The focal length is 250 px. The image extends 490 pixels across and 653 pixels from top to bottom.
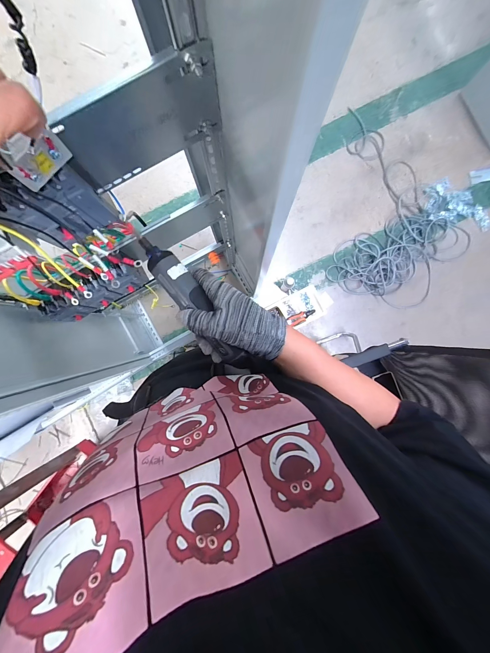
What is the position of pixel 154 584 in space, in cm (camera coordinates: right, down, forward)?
(-4.3, 12.2, 11.6)

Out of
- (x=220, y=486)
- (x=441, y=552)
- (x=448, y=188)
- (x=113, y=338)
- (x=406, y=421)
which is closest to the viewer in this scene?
(x=220, y=486)

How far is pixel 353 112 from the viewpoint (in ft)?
4.057

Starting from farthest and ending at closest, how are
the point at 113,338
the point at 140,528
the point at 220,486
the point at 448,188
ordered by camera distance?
1. the point at 448,188
2. the point at 113,338
3. the point at 220,486
4. the point at 140,528

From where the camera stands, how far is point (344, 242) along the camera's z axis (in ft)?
4.196

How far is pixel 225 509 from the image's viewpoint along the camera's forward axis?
15.4 cm

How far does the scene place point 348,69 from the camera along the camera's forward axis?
3.872ft

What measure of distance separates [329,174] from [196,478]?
4.798 feet

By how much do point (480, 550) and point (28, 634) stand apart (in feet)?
0.987

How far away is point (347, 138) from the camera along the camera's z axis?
1.257m

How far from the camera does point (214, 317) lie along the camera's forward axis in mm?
258

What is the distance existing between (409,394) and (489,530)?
721 mm

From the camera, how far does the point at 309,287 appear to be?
4.196 ft

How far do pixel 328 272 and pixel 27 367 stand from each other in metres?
1.238

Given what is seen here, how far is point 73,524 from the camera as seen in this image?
0.140m

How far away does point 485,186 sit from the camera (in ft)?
3.686

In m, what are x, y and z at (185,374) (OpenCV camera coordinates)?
(-0.079, 0.064, 0.327)

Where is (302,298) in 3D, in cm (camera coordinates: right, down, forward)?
(29.8, -14.5, 127.8)

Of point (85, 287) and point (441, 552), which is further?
point (85, 287)

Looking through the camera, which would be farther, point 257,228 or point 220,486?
point 257,228

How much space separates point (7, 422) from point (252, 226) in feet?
3.272

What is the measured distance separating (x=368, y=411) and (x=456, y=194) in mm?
1401

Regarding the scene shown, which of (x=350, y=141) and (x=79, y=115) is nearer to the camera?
(x=79, y=115)
